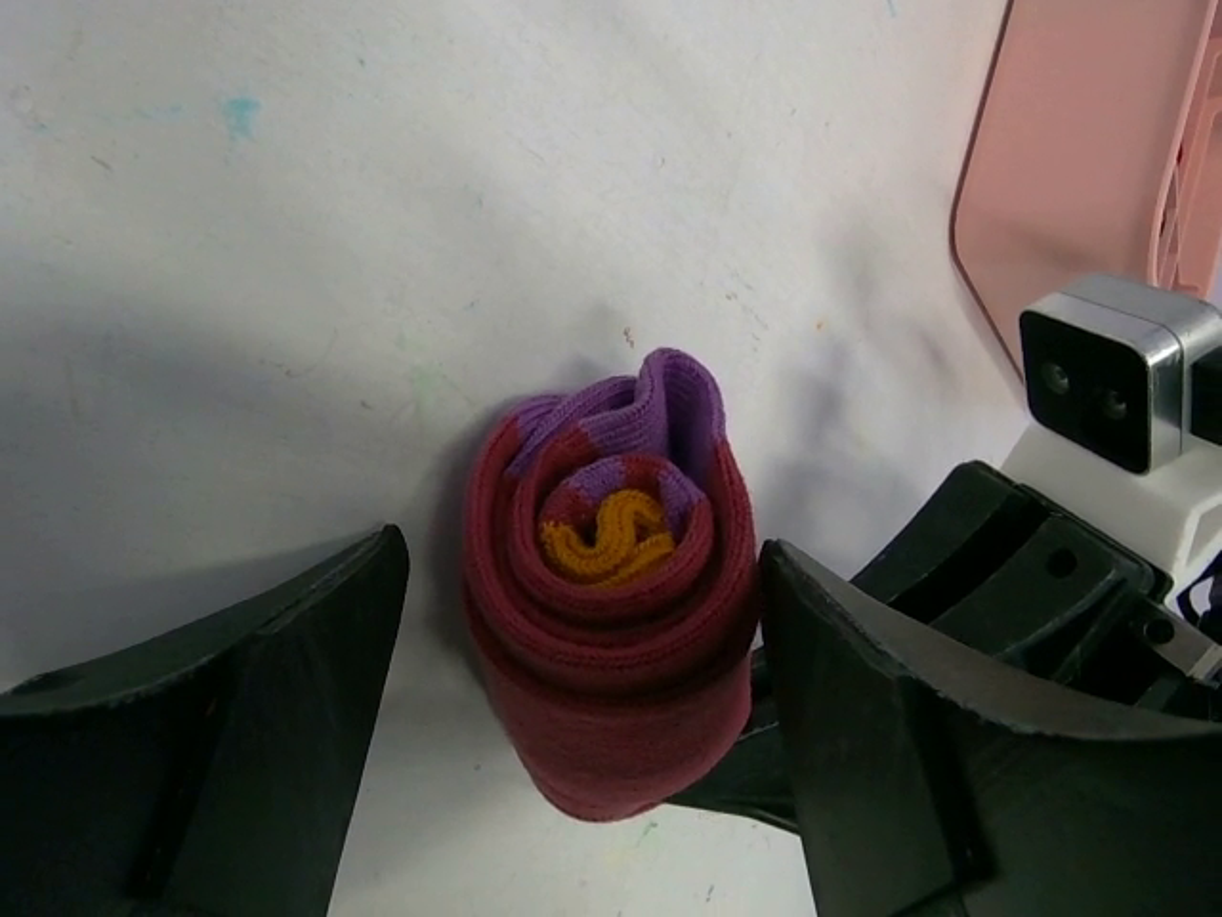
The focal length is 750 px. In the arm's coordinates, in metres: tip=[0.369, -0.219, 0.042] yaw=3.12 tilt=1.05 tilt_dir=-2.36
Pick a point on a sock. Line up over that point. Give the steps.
Sock: at (608, 631)
Where the gripper would land: (578, 552)
Offset right in the picture ≈ -0.007 m, ignoring height (the point only appears right of the landing spot because of the viewpoint)
Offset up in the picture ≈ -0.010 m
Picture right, in the arm's axes = (cos(yaw), sin(yaw)) = (cos(3.12), sin(3.12)) = (-1.000, 0.022)
Picture up, in the arm's axes = (-sin(yaw), cos(yaw)) = (-0.022, -1.000)
Move = offset right · picture right + offset up · picture up = -0.007 · (-1.000, 0.022) + (-0.010) · (-0.022, -1.000) = (0.007, 0.010) m
Goal = tip + move = (0.369, -0.219) + (0.007, 0.010) = (0.376, -0.209) m
Distance to move = √(0.007² + 0.010²) = 0.012 m
Lined up already (within 0.02 m)? 0.012 < 0.02, so yes
